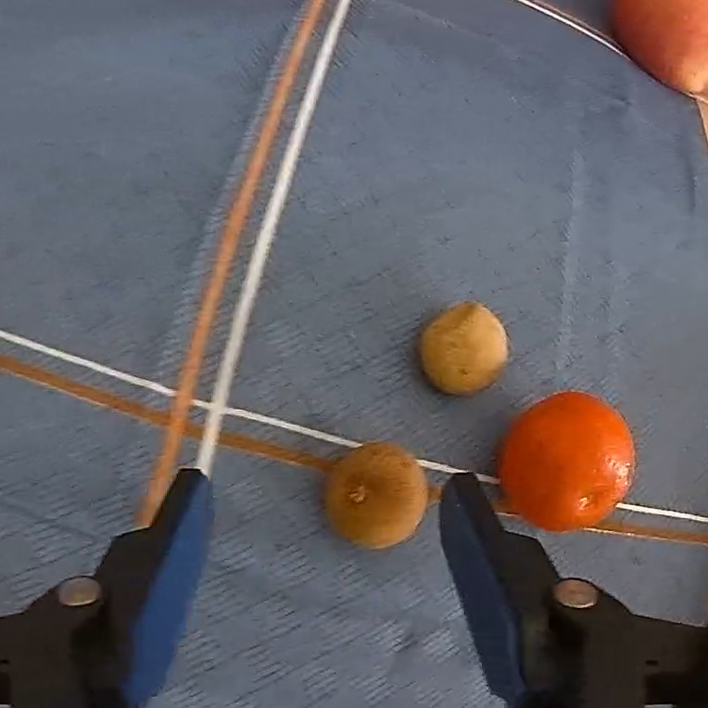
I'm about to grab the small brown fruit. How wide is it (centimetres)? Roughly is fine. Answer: approx. 3 cm
